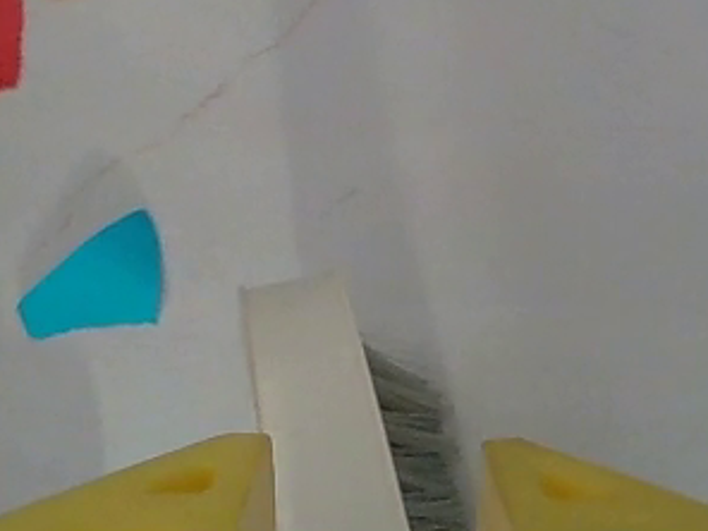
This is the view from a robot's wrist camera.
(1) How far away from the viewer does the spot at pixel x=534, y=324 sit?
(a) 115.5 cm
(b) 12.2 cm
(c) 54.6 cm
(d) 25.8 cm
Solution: d
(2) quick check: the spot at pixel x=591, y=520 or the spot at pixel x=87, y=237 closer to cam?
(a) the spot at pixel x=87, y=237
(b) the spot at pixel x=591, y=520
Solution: b
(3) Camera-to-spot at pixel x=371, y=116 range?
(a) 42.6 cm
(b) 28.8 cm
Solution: b
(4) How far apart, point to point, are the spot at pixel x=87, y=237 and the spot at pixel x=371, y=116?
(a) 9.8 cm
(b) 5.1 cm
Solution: a
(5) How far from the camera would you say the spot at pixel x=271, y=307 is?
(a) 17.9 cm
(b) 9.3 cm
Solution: a
